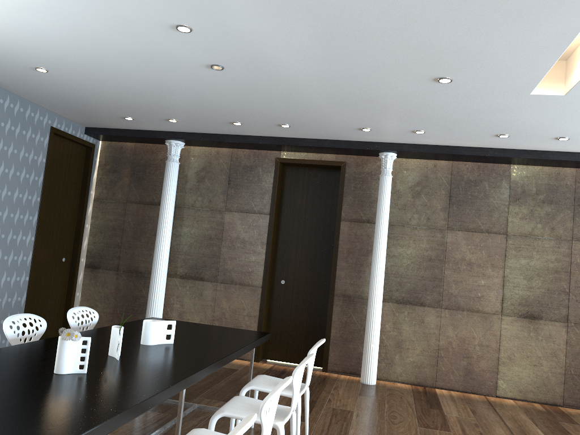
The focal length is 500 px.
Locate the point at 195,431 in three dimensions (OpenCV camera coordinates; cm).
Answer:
(-51, 116, 271)

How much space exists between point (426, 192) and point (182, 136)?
3342 mm

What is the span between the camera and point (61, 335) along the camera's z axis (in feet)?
8.42

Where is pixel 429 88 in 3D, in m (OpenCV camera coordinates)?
(1.19, -1.10, 4.30)

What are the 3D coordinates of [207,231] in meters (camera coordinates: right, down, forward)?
(-1.16, 0.20, 7.09)

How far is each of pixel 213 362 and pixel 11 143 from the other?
4.19 metres

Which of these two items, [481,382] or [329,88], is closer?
[329,88]

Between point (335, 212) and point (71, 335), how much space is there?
189 inches

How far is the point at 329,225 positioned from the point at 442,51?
371cm

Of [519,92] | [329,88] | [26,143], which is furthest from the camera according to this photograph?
[26,143]

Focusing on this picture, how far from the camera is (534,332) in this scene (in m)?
6.13

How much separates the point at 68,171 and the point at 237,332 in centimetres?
400

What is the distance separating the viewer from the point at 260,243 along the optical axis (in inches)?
272

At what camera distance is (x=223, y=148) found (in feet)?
23.5

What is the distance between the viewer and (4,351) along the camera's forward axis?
2919 mm

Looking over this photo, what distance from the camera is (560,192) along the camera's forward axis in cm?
624

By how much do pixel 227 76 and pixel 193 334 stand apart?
7.45 ft

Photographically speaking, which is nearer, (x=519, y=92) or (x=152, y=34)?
(x=152, y=34)

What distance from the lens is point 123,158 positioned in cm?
746

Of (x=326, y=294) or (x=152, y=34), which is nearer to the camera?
(x=152, y=34)

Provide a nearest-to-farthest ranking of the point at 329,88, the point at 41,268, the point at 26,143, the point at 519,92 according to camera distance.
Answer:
the point at 519,92 → the point at 329,88 → the point at 26,143 → the point at 41,268

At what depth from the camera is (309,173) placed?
713 centimetres

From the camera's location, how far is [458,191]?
648 cm
